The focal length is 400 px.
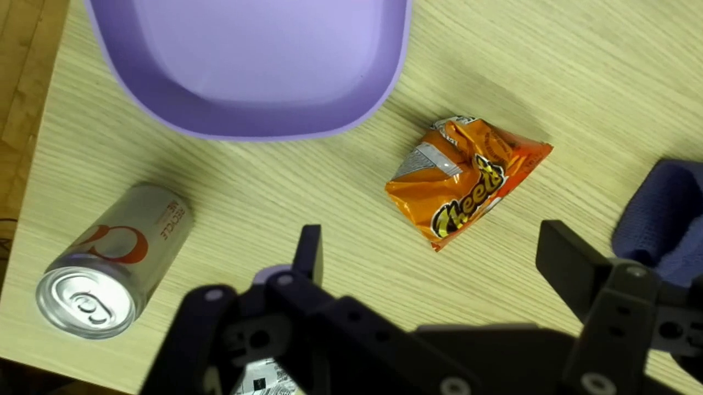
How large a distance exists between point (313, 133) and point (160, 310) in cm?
23.4

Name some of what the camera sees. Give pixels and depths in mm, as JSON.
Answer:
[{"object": "table", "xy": [340, 192], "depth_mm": 319}, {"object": "navy cloth", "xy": [659, 213], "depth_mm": 322}, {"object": "purple tray", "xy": [264, 60], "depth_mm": 270}, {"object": "orange snack bag", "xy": [467, 181], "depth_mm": 245}]

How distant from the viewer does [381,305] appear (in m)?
0.37

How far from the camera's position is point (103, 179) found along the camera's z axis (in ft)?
1.01

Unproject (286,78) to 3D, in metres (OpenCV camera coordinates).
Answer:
(-0.046, -0.081, 0.275)

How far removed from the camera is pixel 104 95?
0.912 feet

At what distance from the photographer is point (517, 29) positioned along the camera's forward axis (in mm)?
268

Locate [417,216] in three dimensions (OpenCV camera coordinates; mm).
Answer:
(39, 12, 250)

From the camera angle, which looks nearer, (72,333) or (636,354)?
(636,354)

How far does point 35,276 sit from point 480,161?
0.38 metres

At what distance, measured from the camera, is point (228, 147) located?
11.76 inches

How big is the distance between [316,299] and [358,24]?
21.3 centimetres

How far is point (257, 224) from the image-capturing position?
1.081 ft

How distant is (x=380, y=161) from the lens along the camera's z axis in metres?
0.31

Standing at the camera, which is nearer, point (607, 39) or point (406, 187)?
point (406, 187)

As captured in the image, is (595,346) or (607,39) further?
(607,39)

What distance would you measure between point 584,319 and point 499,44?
202 millimetres

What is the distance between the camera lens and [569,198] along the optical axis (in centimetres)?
32.9
